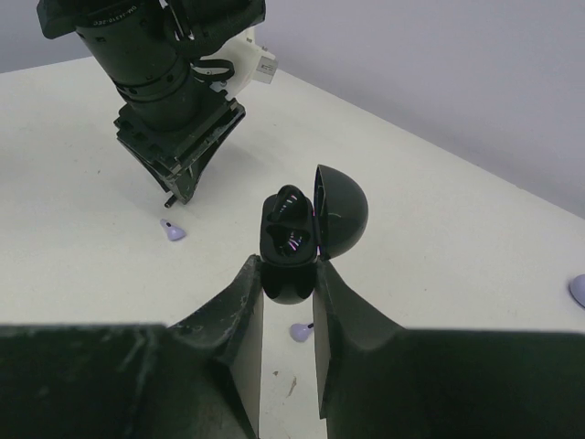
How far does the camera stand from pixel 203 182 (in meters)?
0.42

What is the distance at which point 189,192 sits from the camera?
14.78 inches

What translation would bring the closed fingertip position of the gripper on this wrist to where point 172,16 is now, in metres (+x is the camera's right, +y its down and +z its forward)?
(-0.079, -0.153, 0.082)

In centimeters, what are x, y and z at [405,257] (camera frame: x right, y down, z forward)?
(12.3, 3.9, 39.2)

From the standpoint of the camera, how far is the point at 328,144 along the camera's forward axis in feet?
1.74

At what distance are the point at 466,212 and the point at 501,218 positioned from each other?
5.0cm

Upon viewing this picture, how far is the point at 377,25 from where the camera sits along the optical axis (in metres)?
0.57

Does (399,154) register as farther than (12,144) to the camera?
Yes

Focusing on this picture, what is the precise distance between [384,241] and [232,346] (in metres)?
0.36

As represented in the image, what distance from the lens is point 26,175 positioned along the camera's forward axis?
38.4 cm

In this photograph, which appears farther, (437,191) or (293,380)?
(437,191)

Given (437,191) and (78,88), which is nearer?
(437,191)

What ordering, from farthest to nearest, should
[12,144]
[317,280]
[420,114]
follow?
[420,114], [12,144], [317,280]

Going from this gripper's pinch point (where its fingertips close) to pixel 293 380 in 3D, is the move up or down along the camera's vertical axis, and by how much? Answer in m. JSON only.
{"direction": "down", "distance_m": 0.106}

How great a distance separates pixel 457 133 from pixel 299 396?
49.0cm

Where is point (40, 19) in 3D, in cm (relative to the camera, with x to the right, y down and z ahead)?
(-15.4, -12.3, 21.4)

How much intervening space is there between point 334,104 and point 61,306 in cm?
51.0

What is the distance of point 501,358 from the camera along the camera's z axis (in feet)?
0.11

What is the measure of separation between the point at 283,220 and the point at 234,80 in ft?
0.77

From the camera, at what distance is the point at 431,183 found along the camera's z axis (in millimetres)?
504

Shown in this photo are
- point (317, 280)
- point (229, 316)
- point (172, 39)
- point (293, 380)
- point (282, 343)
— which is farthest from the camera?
point (282, 343)

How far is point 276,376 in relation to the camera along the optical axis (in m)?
0.28

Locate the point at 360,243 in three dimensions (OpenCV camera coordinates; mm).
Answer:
(74, 24, 395)

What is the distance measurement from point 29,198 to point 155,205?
0.12 meters

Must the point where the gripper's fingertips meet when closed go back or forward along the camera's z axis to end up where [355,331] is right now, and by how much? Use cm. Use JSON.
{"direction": "back", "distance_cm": 7.4}

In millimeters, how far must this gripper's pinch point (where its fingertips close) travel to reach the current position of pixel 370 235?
273

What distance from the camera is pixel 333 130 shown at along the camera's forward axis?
56.5 centimetres
